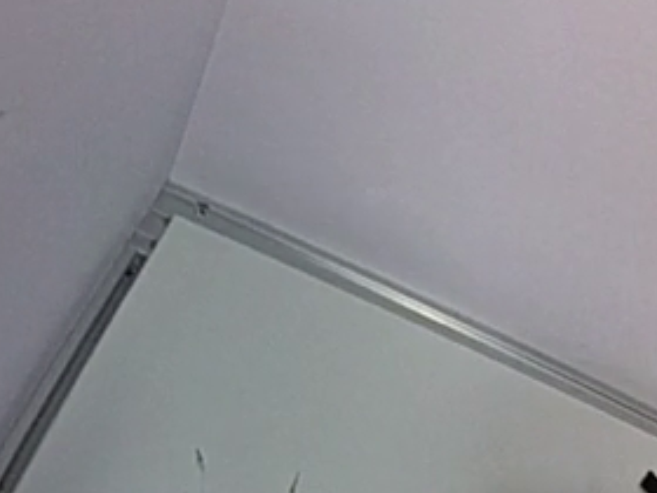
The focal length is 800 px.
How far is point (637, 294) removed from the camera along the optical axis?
0.624 meters

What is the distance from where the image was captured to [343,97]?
581mm

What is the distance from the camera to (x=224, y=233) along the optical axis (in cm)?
63.3

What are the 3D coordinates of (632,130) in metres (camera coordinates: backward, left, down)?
(-0.540, -0.216, -0.085)

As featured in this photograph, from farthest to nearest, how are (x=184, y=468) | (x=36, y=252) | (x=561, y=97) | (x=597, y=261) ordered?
(x=597, y=261)
(x=561, y=97)
(x=184, y=468)
(x=36, y=252)

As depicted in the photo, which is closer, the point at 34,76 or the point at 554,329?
the point at 34,76

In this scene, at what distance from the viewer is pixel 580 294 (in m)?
0.638

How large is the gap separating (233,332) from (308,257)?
0.116 metres

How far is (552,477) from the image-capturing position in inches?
22.64

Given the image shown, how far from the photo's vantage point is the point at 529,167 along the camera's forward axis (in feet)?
1.901

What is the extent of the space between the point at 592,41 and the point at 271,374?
31.6cm

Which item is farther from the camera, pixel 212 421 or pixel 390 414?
pixel 390 414

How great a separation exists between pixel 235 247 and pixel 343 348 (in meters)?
0.116

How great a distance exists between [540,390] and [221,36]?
0.377m

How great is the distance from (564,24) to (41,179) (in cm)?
35.1

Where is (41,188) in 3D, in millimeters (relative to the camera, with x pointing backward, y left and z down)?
(-338, 127, -27)

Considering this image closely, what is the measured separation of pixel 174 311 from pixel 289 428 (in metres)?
0.117

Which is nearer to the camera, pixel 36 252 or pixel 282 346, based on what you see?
pixel 36 252

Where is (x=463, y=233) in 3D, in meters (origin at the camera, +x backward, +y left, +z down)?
(-0.629, -0.107, -0.011)

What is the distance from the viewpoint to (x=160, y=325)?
1.765 ft

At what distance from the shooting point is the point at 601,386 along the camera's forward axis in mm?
678

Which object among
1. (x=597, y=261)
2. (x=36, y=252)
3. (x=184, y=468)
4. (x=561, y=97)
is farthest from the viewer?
(x=597, y=261)

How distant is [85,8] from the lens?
29.7 cm
